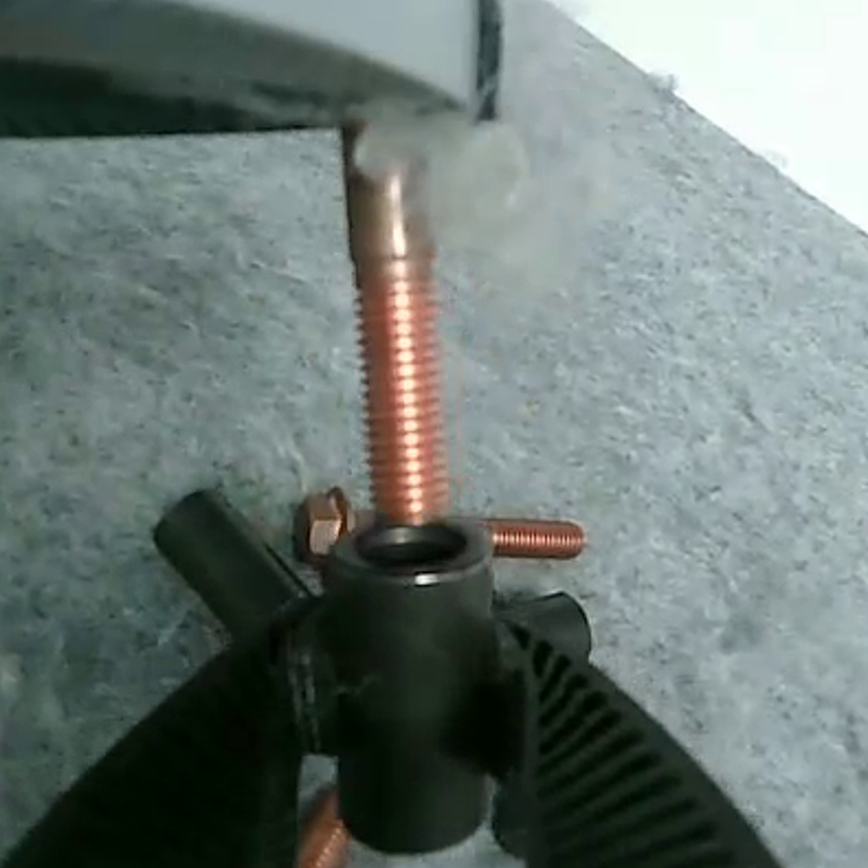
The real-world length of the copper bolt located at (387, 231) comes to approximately 4.0 cm.
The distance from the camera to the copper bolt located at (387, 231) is 11.0 cm.
